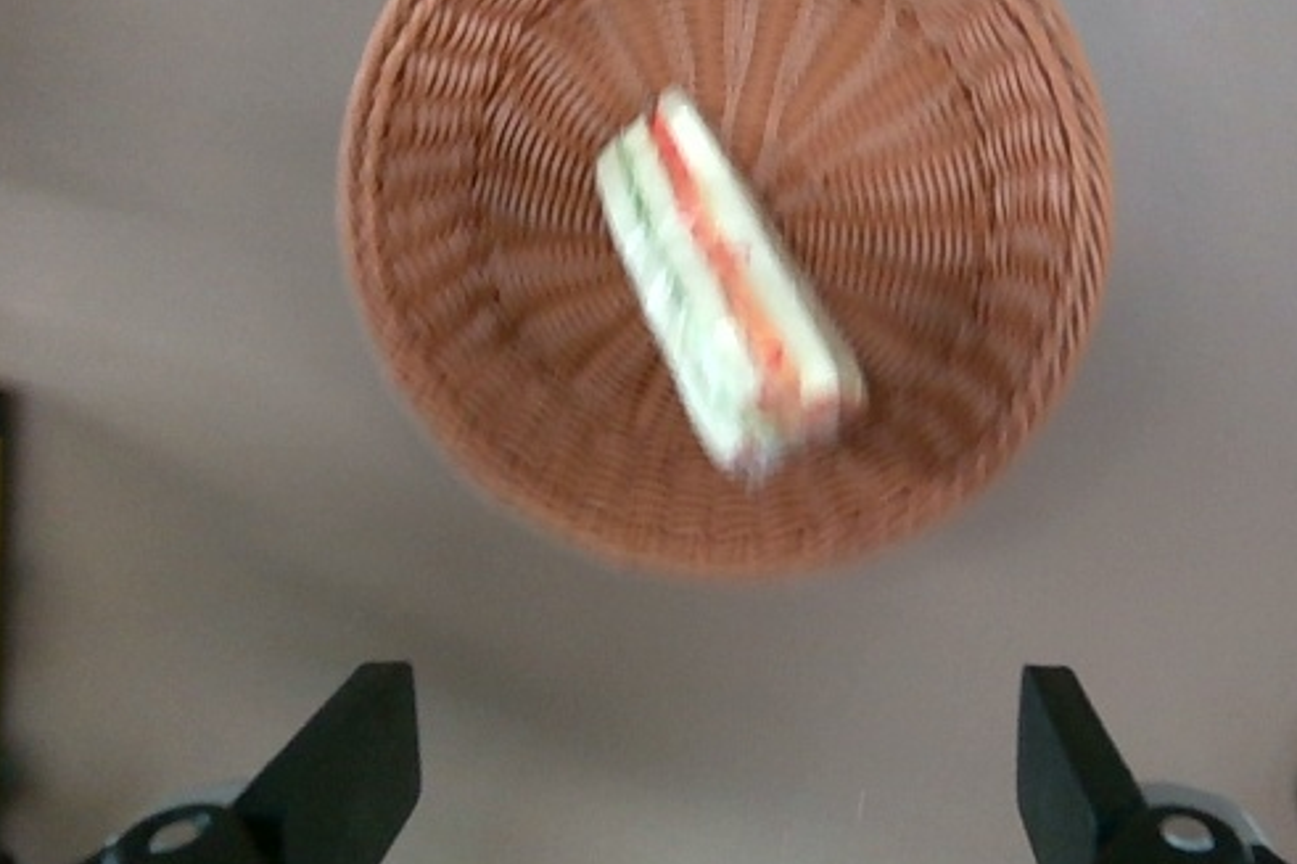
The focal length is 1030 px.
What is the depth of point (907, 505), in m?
0.427
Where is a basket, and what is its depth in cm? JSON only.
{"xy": [880, 59], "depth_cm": 41.3}
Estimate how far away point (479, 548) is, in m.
0.494
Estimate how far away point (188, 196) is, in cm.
44.9
